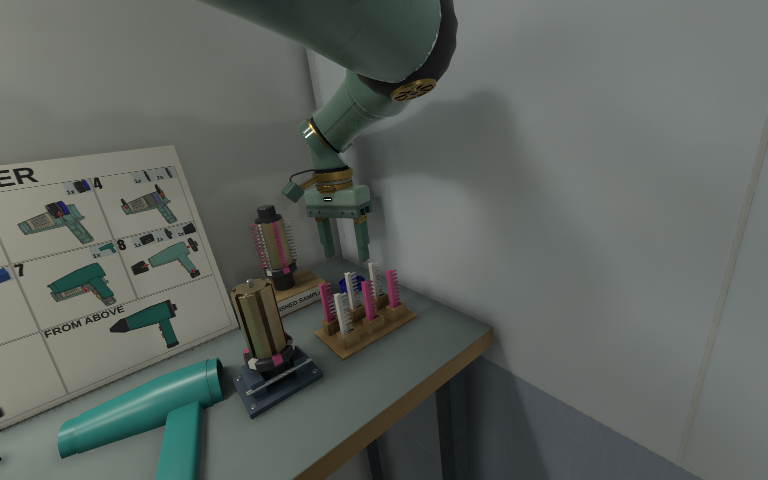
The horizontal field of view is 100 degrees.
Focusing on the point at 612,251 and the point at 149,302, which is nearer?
the point at 612,251

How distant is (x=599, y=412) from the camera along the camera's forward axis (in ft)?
1.23

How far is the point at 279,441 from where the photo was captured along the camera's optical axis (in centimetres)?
32.5

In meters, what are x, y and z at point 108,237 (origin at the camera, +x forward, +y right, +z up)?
(0.443, -0.378, 0.003)

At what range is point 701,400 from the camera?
291 millimetres

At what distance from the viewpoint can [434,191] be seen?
47.4 cm

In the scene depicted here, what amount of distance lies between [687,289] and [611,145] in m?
0.14

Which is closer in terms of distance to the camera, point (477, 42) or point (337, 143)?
point (477, 42)

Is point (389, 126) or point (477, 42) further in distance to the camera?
point (389, 126)

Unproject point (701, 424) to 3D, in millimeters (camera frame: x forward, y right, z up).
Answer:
(297, 292, -170)

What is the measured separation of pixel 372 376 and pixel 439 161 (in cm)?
29.5

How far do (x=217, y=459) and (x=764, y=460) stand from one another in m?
0.48

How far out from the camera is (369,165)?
22.87 inches

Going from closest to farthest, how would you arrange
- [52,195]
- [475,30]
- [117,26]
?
1. [475,30]
2. [52,195]
3. [117,26]

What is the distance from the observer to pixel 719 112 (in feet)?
0.76

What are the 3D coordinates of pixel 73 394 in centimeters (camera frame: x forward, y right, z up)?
(41.6, -39.9, -19.9)

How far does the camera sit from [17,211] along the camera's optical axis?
0.40 metres

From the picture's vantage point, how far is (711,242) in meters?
0.25

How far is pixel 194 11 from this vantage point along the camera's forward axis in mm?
514

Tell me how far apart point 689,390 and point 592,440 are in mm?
144

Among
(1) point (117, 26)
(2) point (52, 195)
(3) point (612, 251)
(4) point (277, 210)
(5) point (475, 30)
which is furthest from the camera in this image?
(4) point (277, 210)

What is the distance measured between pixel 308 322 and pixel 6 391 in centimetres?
35.8

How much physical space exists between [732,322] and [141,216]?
0.67 meters
